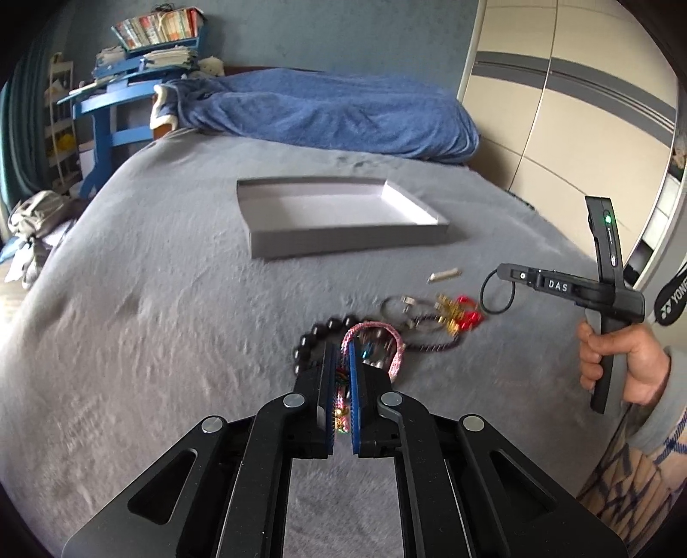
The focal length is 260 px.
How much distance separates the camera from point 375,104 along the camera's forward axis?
94.6 centimetres

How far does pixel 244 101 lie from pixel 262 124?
0.429 feet

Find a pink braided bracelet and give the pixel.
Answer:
(399,343)

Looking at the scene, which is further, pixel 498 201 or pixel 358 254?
pixel 498 201

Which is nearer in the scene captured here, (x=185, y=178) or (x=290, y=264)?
(x=290, y=264)

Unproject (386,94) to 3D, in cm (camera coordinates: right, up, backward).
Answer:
(19.3, 86.0, -96.7)

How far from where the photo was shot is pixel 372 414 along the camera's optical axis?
0.247 feet

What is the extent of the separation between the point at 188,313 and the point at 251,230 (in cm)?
10.5

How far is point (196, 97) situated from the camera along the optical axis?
731 mm

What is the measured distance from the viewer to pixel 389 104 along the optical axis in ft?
3.10

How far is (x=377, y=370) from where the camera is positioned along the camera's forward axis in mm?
99

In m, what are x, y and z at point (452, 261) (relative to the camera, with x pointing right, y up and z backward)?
(0.159, 0.033, -0.366)

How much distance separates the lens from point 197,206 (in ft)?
1.19

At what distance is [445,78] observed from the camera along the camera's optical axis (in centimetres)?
149.5

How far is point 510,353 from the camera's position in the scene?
0.24 metres

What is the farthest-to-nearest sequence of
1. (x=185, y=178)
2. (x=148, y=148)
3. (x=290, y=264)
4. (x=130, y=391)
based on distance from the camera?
(x=148, y=148) → (x=185, y=178) → (x=290, y=264) → (x=130, y=391)

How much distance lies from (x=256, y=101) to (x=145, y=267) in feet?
2.96

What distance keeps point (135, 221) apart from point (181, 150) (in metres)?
0.42

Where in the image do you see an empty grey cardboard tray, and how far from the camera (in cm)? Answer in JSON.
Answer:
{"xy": [344, 245], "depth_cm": 31.8}
